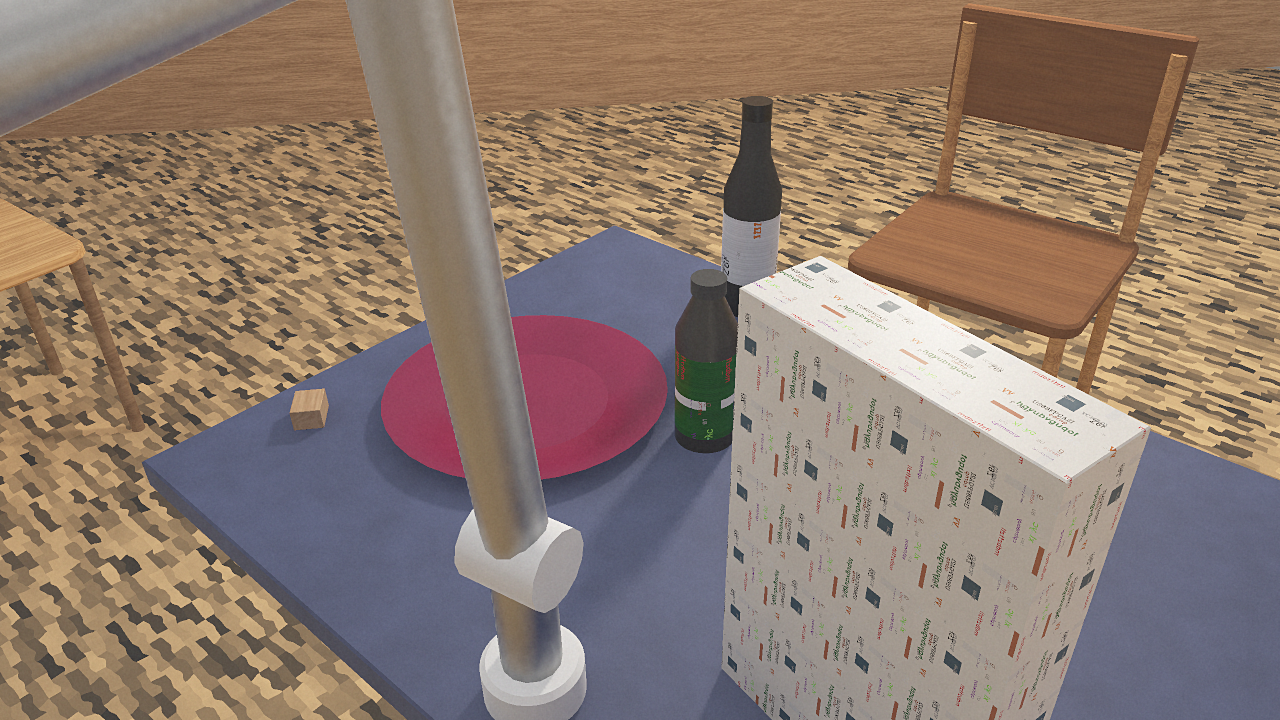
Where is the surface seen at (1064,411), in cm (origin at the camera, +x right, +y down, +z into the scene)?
(18.0, 2.2, 41.4)

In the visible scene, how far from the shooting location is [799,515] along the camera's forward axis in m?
0.53

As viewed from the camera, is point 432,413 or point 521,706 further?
point 432,413

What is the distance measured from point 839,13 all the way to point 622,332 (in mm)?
3270

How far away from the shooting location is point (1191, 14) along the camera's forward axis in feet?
13.34

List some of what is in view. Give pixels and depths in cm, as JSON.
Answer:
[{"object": "bottle", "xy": [751, 204], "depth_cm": 98.5}, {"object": "plate", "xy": [566, 389], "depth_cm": 94.7}]

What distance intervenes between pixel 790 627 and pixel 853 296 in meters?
0.21

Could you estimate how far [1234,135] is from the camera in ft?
11.78

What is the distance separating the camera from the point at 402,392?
931 millimetres

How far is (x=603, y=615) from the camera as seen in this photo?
0.72 m

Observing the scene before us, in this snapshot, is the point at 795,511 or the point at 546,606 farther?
the point at 546,606

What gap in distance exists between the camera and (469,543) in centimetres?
57.4

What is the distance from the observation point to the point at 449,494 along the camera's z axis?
0.83 metres

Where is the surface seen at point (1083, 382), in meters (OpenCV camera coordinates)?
(0.949, 0.048, 2.089)

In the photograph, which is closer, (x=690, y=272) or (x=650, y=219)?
(x=690, y=272)

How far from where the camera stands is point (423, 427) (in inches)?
35.01

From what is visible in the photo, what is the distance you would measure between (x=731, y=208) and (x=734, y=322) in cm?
22.0

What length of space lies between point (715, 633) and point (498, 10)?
341.9 centimetres
